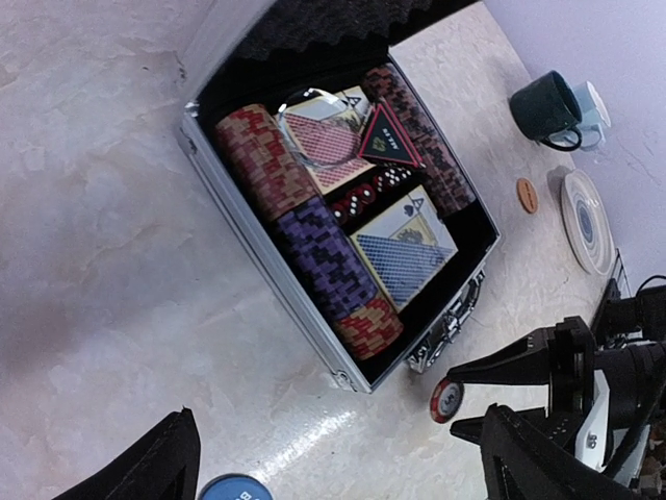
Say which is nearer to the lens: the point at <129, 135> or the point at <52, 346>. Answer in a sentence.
From the camera's viewpoint, the closer of the point at <129, 135> and the point at <52, 346> is the point at <52, 346>.
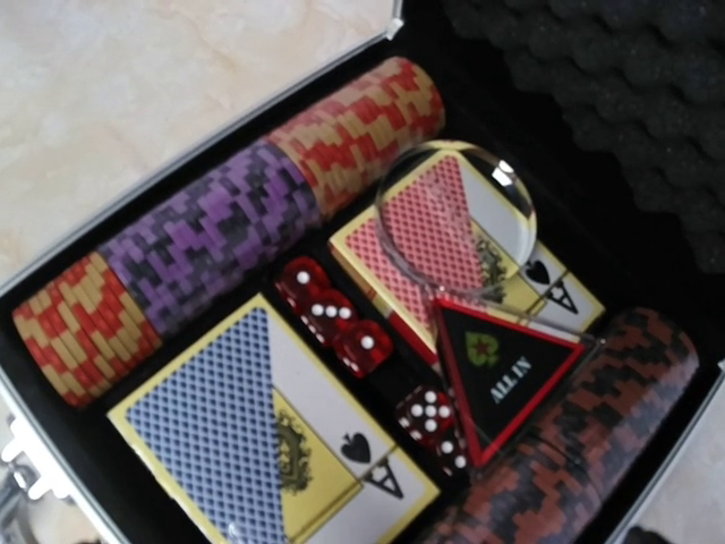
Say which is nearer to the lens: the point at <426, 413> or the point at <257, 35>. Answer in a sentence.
From the camera's viewpoint, the closer of the point at <426, 413> and the point at <257, 35> is the point at <426, 413>.
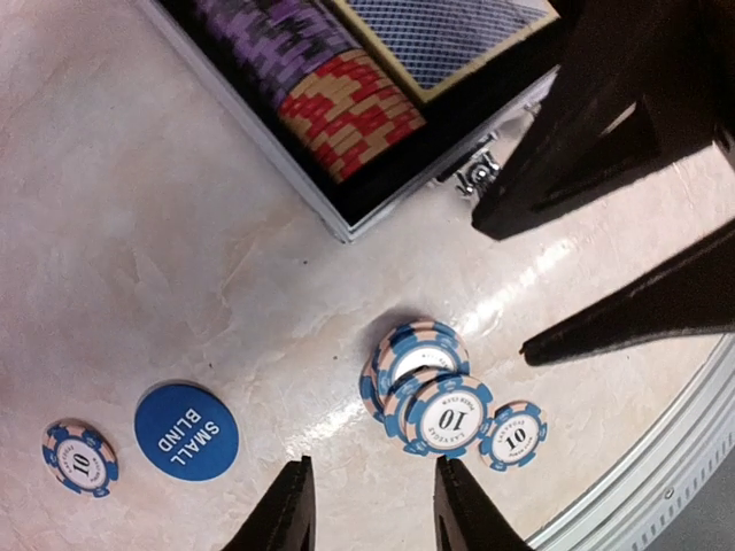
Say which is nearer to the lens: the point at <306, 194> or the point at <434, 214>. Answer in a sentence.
From the camera's viewpoint, the closer of the point at <306, 194> and the point at <434, 214> is the point at <306, 194>.
